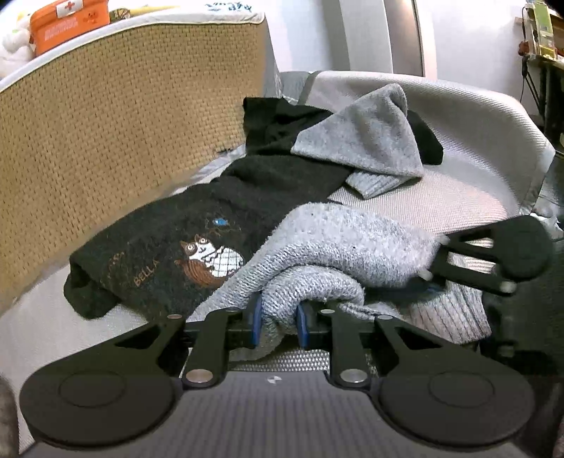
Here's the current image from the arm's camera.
> Compare the depth of the spot at (164, 344) and the black sweater located at (197, 253). Which is farther?
black sweater located at (197, 253)
> Give the depth of the tan woven panel located at (123, 123) relative to the camera. I need it in cm. Digits only.
46.7
> The spot at (313, 144) is how far from the camera (cm)? Digits only.
45.6
> From where this photo was taken, how far away is the spot at (192, 242) (cm)? Digits only.
32.4
> Looking at this photo, what's the depth of the spot at (134, 295) (cm)? Digits only.
27.6
> Estimate how far from the lens the spot at (118, 289) is. I need it in cm. Digits only.
28.3
> Depth reading at the spot at (369, 117) (cm)? Digits only.
38.2
> Please report the distance between the lens and the spot at (123, 209). I need it in cm. Digits only.
49.3
